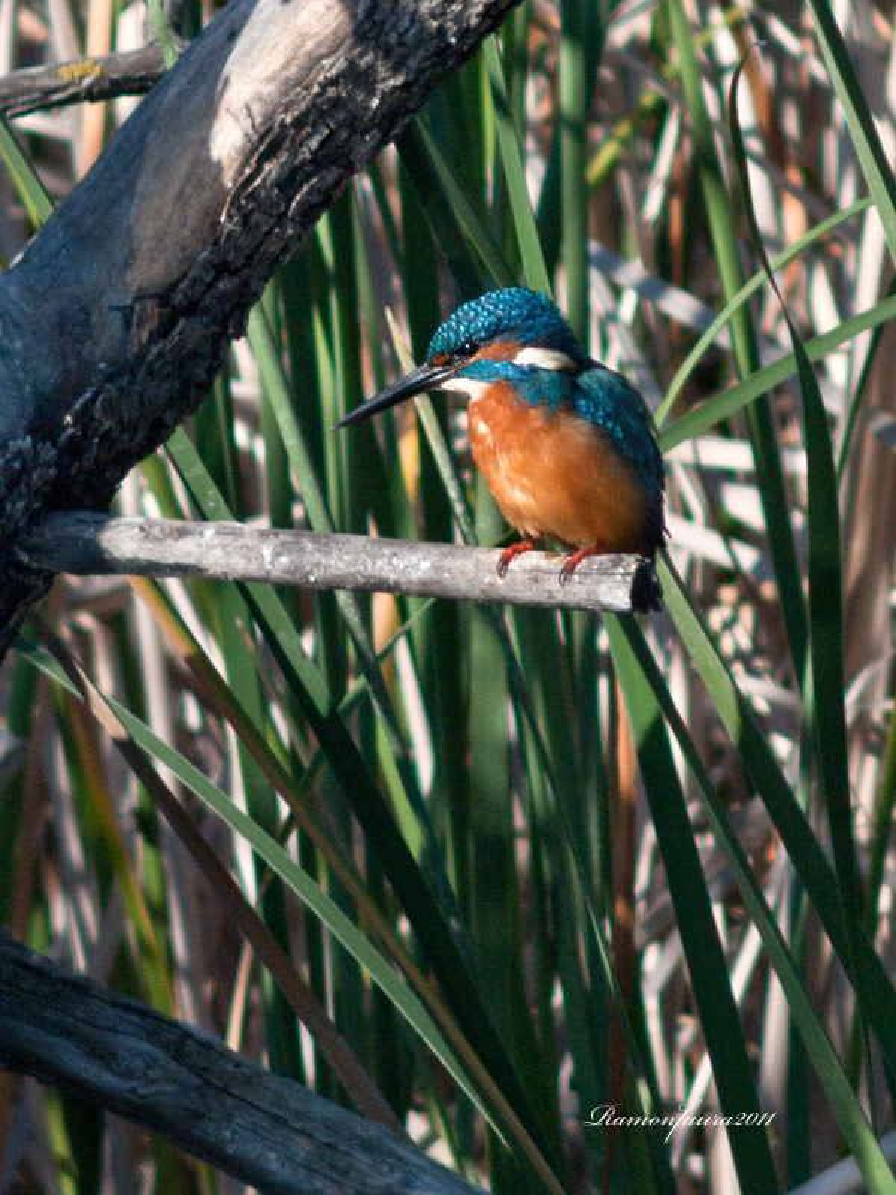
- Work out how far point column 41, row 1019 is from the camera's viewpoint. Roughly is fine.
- Along the camera's viewing axis, point column 41, row 1019 is 22 in out.
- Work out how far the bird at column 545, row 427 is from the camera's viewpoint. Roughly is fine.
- Along the camera's viewing axis, the bird at column 545, row 427 is 24 in out.
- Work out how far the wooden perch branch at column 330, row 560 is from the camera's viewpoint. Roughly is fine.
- Along the camera's viewing axis, the wooden perch branch at column 330, row 560 is 19 in out.
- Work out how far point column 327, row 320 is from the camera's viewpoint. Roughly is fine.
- Along the camera's viewing axis, point column 327, row 320 is 25 in out.
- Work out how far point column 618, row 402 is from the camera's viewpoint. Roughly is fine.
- Along the camera's viewing axis, point column 618, row 402 is 25 in out.
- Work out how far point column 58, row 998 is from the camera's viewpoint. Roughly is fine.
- Along the camera's viewing axis, point column 58, row 998 is 22 in out.
